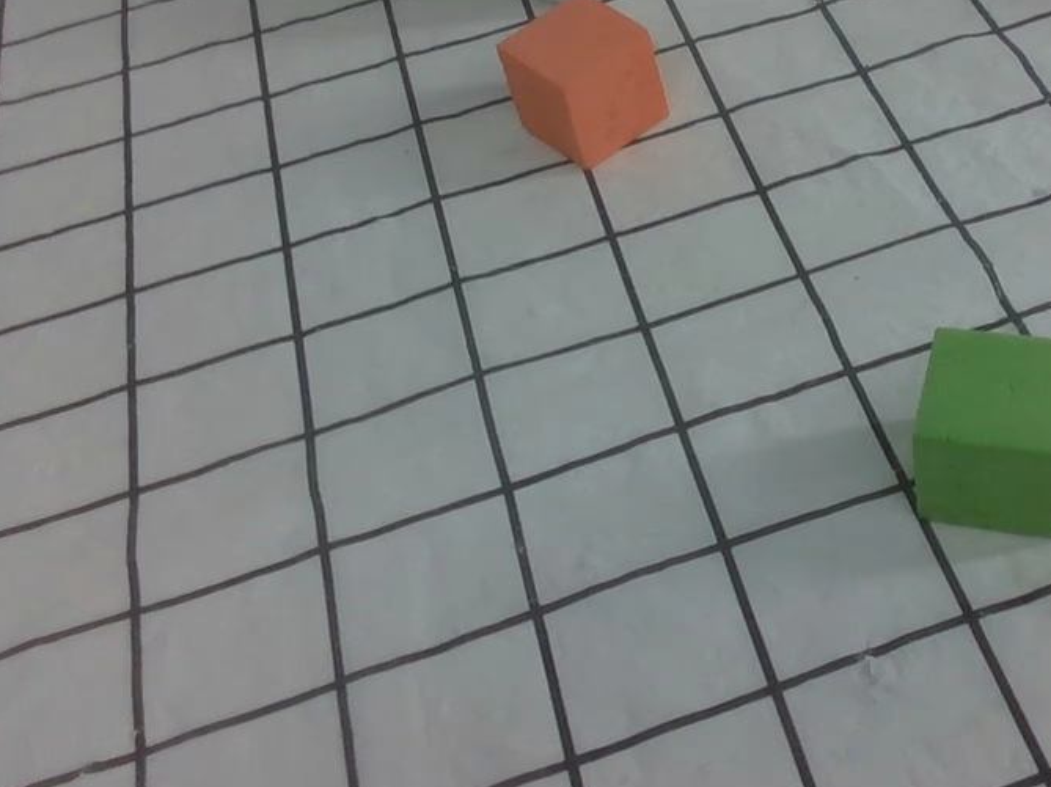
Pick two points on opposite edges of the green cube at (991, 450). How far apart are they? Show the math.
Physical size ≈ 4.7 cm
Edge pixels: (981, 526), (1008, 333)
Size in the image = √((1008 − 981)² + (526 − 333)²) = 195 px
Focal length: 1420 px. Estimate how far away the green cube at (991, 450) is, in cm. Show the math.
Distance from the camera = focal length × physical size ÷ size in the image = 1420 × 4.7 ÷ 195 = 34.2 cm
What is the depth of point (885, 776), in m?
0.31
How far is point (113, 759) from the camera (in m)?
0.33
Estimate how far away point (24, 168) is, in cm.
49.0
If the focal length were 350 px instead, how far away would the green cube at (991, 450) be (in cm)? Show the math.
Distance from the camera = focal length × physical size ÷ size in the image = 350 × 4.7 ÷ 195 = 8.4 cm
